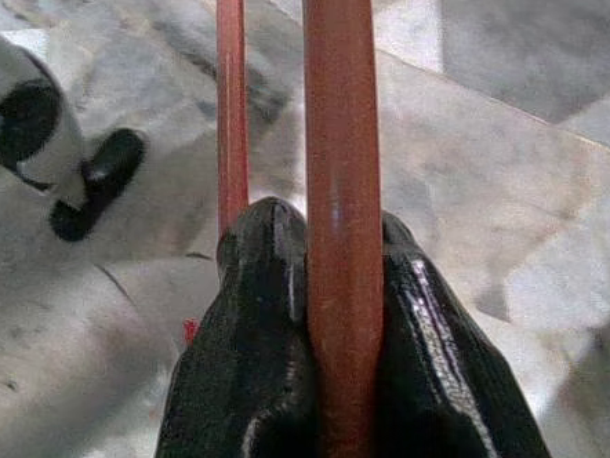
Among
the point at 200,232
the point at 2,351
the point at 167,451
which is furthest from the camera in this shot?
the point at 200,232

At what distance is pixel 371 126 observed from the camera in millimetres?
69

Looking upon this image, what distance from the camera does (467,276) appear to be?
81.8cm

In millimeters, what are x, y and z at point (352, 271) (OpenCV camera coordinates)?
(5, 5, 64)

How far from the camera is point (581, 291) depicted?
0.82 meters

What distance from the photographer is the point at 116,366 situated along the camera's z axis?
240 mm

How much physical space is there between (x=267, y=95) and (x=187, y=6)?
0.19 m

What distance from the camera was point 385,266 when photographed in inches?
2.80

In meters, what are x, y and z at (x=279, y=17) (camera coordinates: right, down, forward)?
(-0.040, -0.326, 0.853)

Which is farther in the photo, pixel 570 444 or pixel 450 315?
pixel 570 444

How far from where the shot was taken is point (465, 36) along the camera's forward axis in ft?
2.82

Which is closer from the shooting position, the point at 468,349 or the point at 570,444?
the point at 468,349

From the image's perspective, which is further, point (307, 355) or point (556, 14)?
point (556, 14)

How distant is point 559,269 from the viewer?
2.704 ft

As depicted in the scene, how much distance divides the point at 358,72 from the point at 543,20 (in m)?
0.93

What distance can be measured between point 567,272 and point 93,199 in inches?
26.93

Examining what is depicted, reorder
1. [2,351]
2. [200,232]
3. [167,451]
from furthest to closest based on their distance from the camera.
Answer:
[200,232] > [2,351] > [167,451]

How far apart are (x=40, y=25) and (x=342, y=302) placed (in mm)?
948

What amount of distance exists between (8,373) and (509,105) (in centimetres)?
80.3

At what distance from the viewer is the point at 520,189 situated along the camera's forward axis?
0.83m

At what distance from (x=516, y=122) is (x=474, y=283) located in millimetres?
250

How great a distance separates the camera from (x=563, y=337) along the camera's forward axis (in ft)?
2.68

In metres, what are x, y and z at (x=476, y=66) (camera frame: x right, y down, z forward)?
(0.260, -0.246, 0.854)
